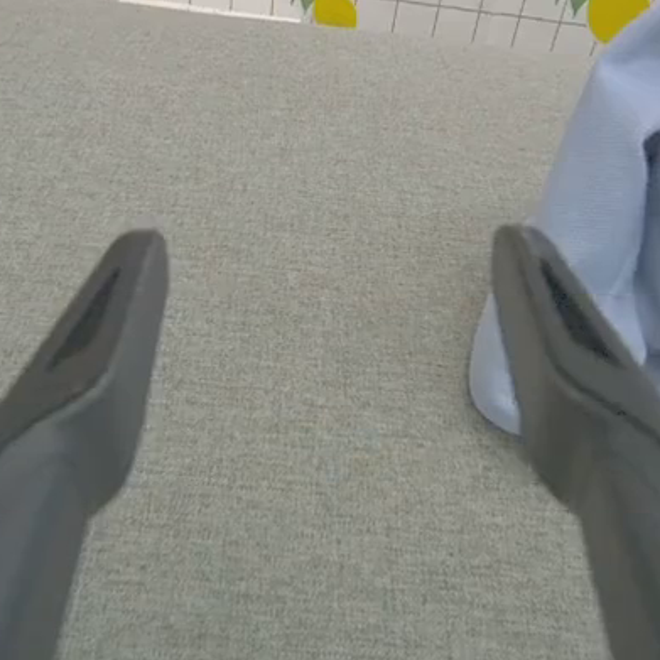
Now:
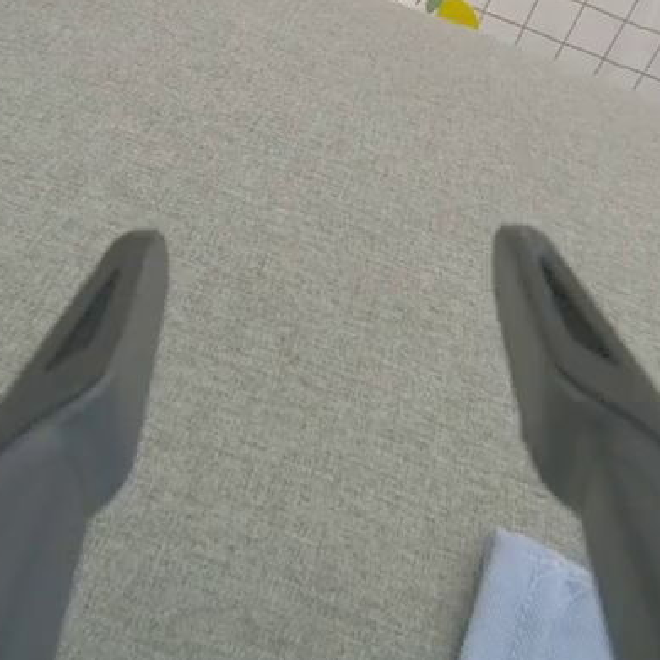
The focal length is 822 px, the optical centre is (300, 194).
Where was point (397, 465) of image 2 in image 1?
[287, 454]
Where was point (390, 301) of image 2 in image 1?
[262, 307]
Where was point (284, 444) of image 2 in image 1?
[180, 464]
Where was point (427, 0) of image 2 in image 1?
out of view
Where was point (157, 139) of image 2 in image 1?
[21, 212]
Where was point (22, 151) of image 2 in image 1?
out of view
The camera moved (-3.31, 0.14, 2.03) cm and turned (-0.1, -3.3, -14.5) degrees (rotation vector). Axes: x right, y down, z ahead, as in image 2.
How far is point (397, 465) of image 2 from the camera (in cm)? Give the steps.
Same point in image 1: (287, 454)
Lens distortion: small
Corrected for the turn = (287, 454) rotated by (0.1, 3.3, 14.5) degrees = (269, 446)
Disparity in x = 269 - 397 = -128 px
Pixels from centre = 269 - 300 = -31 px
Depth = (focal length × move right - pixels from centre × move ahead) / disparity = (822 × (-3.31) - (-31) × 2.03) / (-128) = (-2720.82 - (-62.93)) / (-128) = -2657.89 / (-128) = 20.8 cm
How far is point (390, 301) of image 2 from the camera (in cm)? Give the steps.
Same point in image 1: (262, 307)
Lens distortion: small
Corrected for the turn = (262, 307) rotated by (0.1, 3.3, 14.5) degrees = (282, 298)
Disparity in x = 282 - 390 = -108 px
Pixels from centre = 282 - 300 = -18 px
Depth = (focal length × move right - pixels from centre × move ahead) / disparity = (822 × (-3.31) - (-18) × 2.03) / (-108) = (-2720.82 - (-36.54)) / (-108) = -2684.28 / (-108) = 24.9 cm
